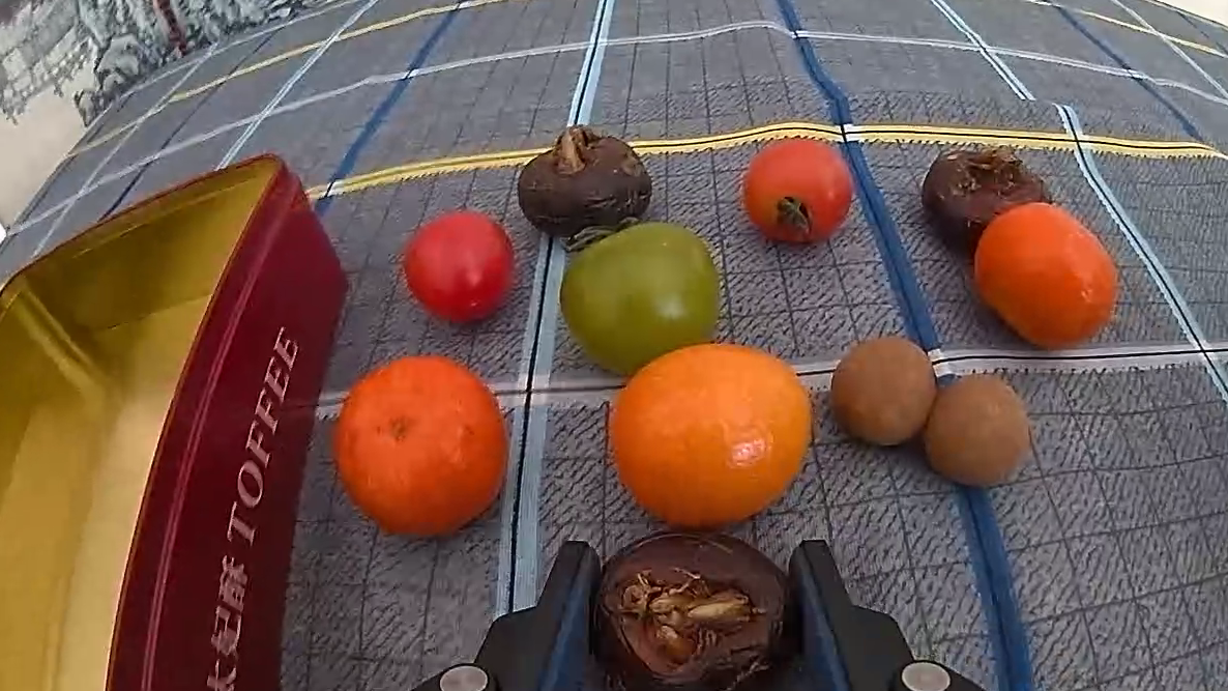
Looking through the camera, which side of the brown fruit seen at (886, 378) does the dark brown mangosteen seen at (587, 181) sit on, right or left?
Left.
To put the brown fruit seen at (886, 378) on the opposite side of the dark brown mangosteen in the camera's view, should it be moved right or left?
Left.
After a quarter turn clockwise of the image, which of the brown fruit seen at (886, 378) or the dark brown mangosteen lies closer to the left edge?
The brown fruit.
